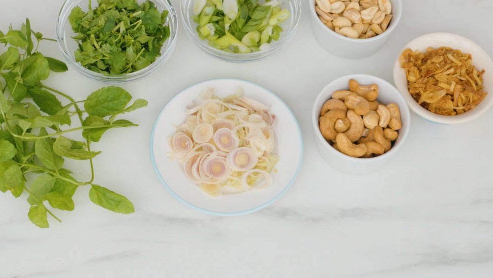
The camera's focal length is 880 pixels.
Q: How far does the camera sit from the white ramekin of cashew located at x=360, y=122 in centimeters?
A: Approximately 76.7 cm.
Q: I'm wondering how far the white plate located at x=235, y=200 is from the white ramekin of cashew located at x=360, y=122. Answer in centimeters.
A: Approximately 12.9 cm.
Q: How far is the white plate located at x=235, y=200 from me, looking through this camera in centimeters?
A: Approximately 77.7 cm.
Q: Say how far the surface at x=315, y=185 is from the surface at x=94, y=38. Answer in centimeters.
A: Approximately 23.9 cm.
